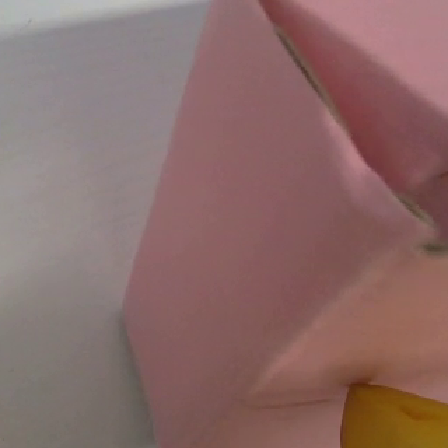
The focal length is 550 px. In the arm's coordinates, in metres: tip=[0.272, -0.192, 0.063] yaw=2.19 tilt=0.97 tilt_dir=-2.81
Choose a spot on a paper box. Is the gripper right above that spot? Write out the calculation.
Paper box: at (370, 74)
Going straight down, the gripper lands at: (99, 430)
Error right in the picture ~ 0.001 m
Error up in the picture ~ 0.030 m
Picture right, in the arm's axes = (cos(yaw), sin(yaw)) = (cos(2.19), sin(2.19)) = (-0.580, 0.814)
Picture up, in the arm's axes = (-sin(yaw), cos(yaw)) = (-0.814, -0.580)
Move = error right * picture right + error up * picture up = 0.001 * (-0.580, 0.814) + 0.030 * (-0.814, -0.580) = (-0.025, -0.017) m
Target = tip + move = (0.272, -0.192) + (-0.025, -0.017) = (0.247, -0.209) m
Distance to move = sqrt((-0.025)**2 + (-0.017)**2) = 0.030 m
Lined up (within 0.02 m)? 0.030 >= 0.02, so no
